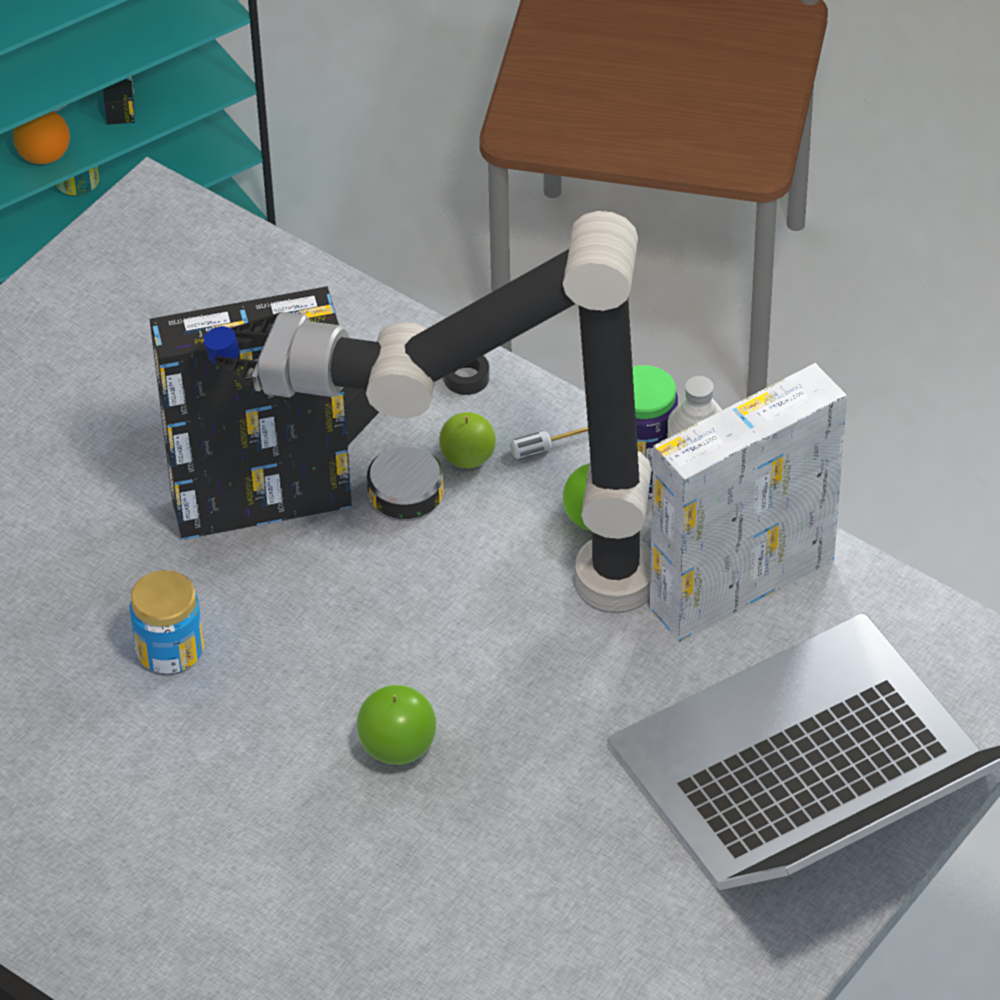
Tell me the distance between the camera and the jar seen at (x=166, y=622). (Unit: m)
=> 3.98 m
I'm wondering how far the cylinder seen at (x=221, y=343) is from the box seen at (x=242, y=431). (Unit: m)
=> 0.19 m
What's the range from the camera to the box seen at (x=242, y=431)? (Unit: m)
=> 4.06 m
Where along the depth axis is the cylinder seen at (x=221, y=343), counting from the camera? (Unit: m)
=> 3.90 m
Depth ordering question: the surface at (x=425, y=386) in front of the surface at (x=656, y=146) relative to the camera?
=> Yes
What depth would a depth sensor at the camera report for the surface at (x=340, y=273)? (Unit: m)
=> 4.43 m
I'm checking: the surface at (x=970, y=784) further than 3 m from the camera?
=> Yes
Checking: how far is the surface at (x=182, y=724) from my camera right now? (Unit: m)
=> 4.00 m
